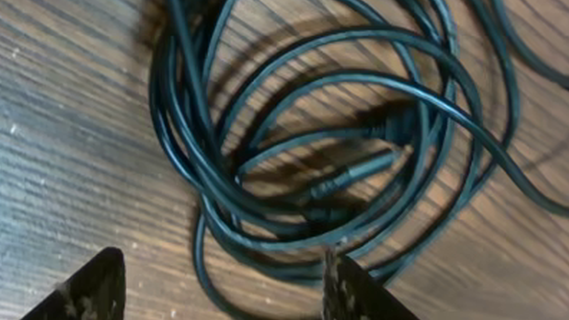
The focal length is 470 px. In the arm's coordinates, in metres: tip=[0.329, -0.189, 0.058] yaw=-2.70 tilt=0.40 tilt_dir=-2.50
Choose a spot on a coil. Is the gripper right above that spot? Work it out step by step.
Coil: pixel (171, 118)
Where the gripper would land: (153, 146)
Gap right in the image ≈ 0.006 m
Gap up in the image ≈ 0.010 m
Image right, in the arm's axes = (cos(yaw), sin(yaw)) = (cos(-2.70), sin(-2.70)) = (-0.904, -0.427)
Image up, in the arm's axes = (-sin(yaw), cos(yaw)) = (0.427, -0.904)
Move = gap right × image right + gap up × image up = 0.006 × (-0.904, -0.427) + 0.010 × (0.427, -0.904) = (-0.001, -0.012) m
New position = tip + move = (0.329, -0.189) + (-0.001, -0.012) = (0.328, -0.201) m
Length of the move = √((-0.001)² + (-0.012)²) = 0.012 m
Lined up (within 0.02 m)? 0.012 < 0.02, so yes
